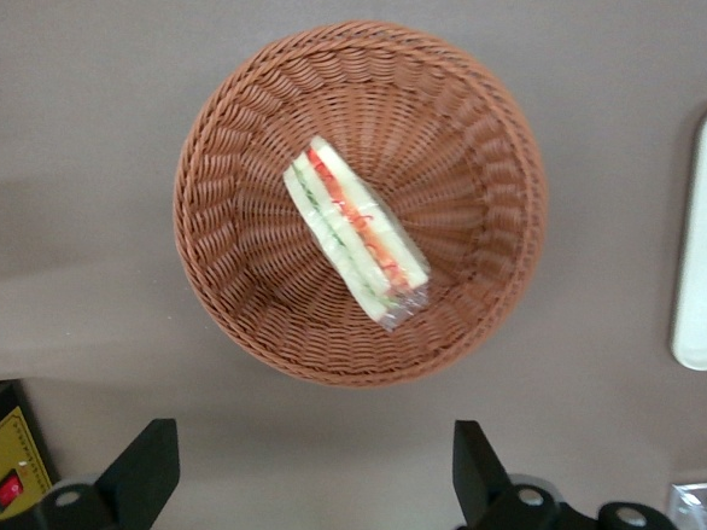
> How far does the spot at pixel x=308, y=167 sit from the sandwich near x=356, y=231 (mm)? No need to be exact. Number only.
74
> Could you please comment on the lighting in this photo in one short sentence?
The lighting is soft and fairly even, with gentle shadows on the grey surface.
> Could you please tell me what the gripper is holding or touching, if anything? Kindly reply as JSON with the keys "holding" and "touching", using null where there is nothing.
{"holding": null, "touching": null}
> distance from camera to the round reddish-brown wicker basket near x=226, y=162 (mm)? No need to be exact. Number only.
378
> Please tell me whether the spot at pixel x=226, y=525 or the spot at pixel x=109, y=34 is farther from the camera.
spot at pixel x=226, y=525
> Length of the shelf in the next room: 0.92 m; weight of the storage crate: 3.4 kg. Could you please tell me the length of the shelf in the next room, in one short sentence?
The shelf in the next room is 0.92 m long.
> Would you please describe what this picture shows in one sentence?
A wrapped sandwich lies in a round reddish-brown wicker basket on a plain grey surface, with black gripper fingers at the bottom edge and parts of a few other objects at the sides.
> Find the depth of the sandwich near x=356, y=231. Use mm. No need to be exact. Number only.
328
